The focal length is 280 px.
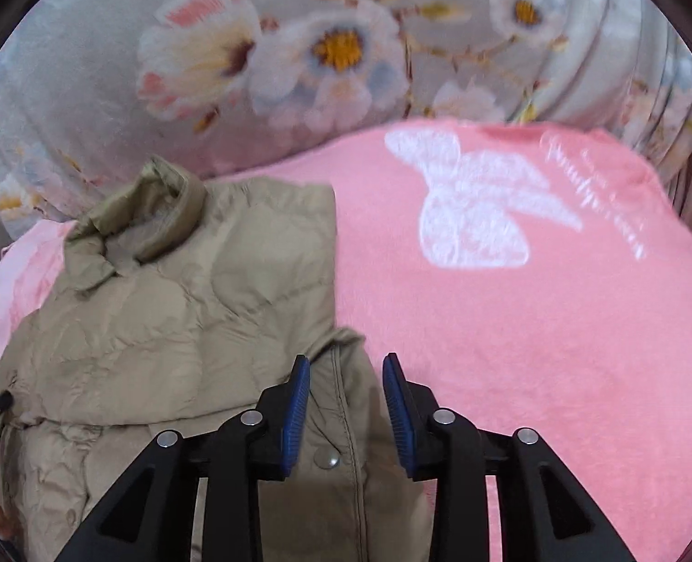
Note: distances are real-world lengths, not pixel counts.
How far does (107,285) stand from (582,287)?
0.512m

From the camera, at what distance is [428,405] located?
0.082m

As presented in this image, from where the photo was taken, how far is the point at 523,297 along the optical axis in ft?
0.690

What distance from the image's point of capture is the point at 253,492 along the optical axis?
0.051m

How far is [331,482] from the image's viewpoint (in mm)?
120

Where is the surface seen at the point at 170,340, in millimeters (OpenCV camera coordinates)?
(-138, 45, 188)

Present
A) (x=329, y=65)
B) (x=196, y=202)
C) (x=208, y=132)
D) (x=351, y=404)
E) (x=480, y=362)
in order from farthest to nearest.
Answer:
(x=208, y=132), (x=329, y=65), (x=196, y=202), (x=480, y=362), (x=351, y=404)

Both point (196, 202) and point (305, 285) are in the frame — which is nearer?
point (305, 285)

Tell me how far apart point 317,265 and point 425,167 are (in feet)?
0.778

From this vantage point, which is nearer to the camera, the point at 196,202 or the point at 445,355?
the point at 445,355

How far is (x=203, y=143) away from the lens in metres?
0.357

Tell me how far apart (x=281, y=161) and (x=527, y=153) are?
415 mm

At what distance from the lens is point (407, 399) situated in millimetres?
84

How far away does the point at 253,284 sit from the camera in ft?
0.661

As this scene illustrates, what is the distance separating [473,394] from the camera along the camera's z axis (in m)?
0.165

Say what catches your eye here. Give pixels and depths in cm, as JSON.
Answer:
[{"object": "floral grey bedcover", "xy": [251, 68], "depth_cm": 26.7}, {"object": "jacket", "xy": [168, 316], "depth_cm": 19.9}, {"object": "pink blanket", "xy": [526, 329], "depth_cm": 19.1}, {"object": "snap button", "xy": [326, 460], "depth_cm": 12.8}]

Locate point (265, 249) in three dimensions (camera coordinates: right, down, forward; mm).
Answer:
(-62, -25, 213)

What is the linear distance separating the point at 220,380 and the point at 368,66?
1.349ft
